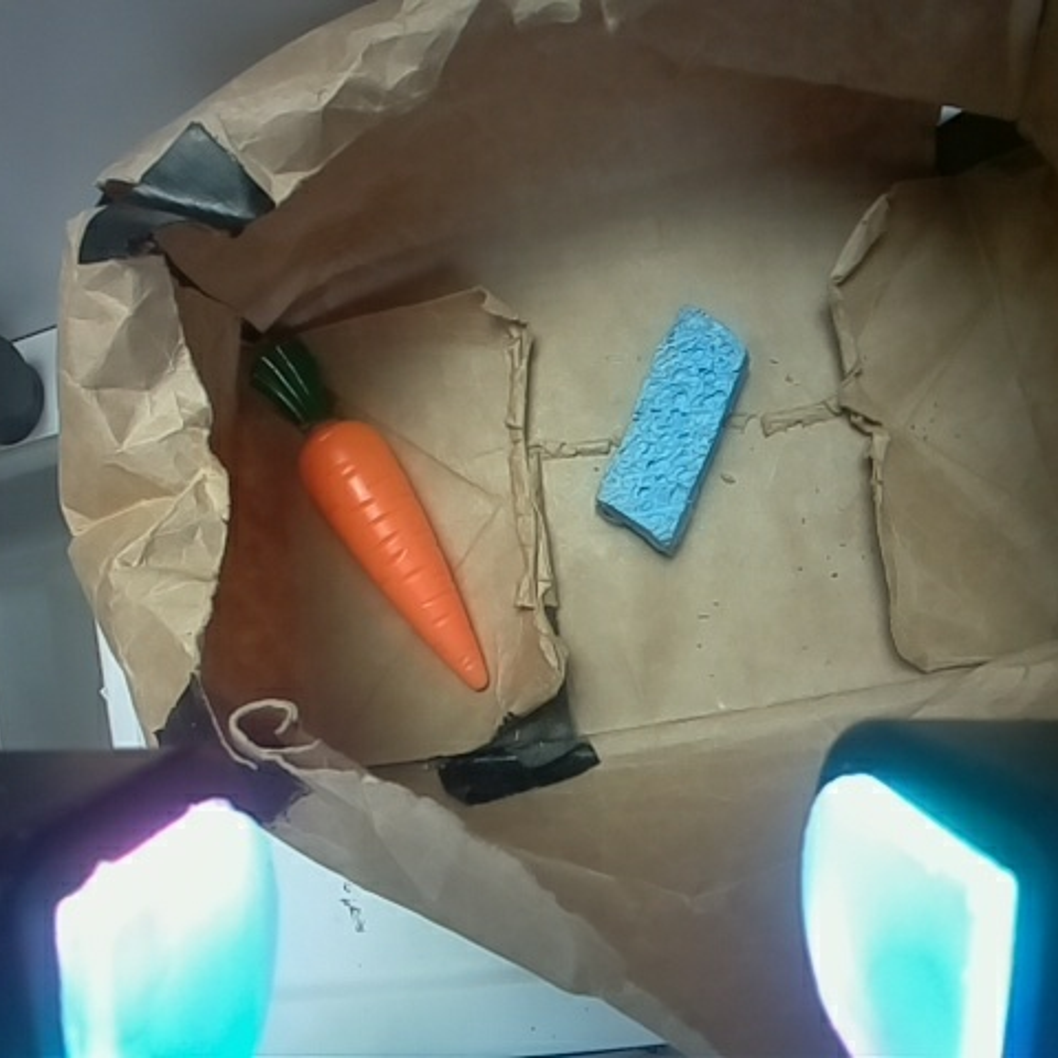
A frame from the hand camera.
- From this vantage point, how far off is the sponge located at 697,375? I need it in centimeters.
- Maybe 21.3 centimeters.
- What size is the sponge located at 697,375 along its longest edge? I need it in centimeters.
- Roughly 6.6 centimeters at its longest.
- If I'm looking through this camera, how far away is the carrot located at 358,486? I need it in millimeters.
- Looks like 225 millimeters.
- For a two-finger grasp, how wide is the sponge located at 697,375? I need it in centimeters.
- Somewhere near 2.5 centimeters.
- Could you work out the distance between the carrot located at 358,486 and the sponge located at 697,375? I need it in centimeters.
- That's roughly 10.7 centimeters.
